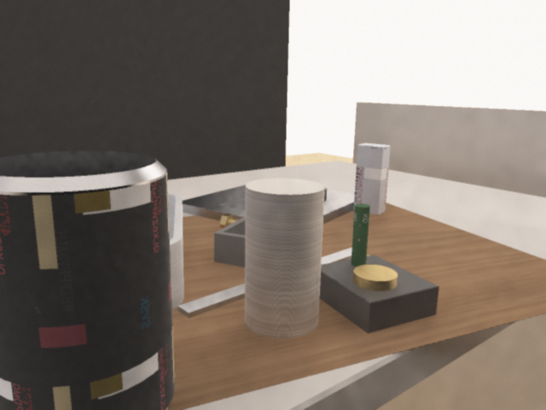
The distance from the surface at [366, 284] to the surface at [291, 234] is 2.7 in.
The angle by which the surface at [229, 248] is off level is 90 degrees.
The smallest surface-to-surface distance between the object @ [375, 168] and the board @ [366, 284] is 7.5 in.
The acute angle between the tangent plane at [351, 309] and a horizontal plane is 90 degrees.
